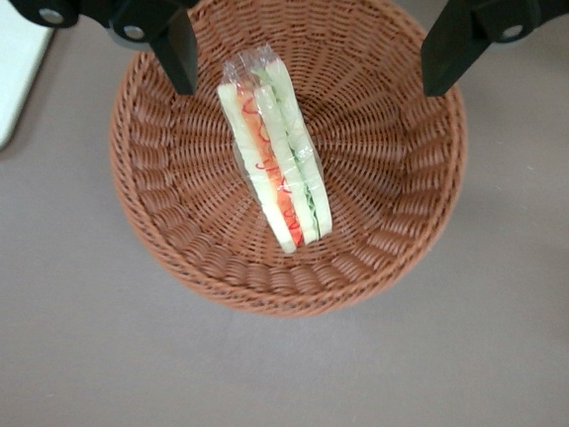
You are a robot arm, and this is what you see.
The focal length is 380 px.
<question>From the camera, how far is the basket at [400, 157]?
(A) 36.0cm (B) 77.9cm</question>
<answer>(A)</answer>
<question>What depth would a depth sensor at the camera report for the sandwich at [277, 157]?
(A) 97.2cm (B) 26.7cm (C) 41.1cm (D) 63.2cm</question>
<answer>(B)</answer>
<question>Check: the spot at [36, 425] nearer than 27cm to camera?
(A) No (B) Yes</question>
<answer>(A)</answer>
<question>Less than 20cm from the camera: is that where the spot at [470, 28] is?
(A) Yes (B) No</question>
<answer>(A)</answer>
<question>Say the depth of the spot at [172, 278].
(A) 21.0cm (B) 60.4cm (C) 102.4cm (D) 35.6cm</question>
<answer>(D)</answer>
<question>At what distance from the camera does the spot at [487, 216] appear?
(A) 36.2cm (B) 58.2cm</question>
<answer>(A)</answer>
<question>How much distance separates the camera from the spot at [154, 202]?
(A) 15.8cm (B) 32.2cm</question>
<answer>(B)</answer>
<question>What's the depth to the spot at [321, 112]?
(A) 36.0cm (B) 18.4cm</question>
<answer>(A)</answer>
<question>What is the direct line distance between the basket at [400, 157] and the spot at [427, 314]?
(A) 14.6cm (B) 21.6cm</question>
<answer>(A)</answer>
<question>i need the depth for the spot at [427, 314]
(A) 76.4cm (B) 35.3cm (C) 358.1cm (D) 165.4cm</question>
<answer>(B)</answer>
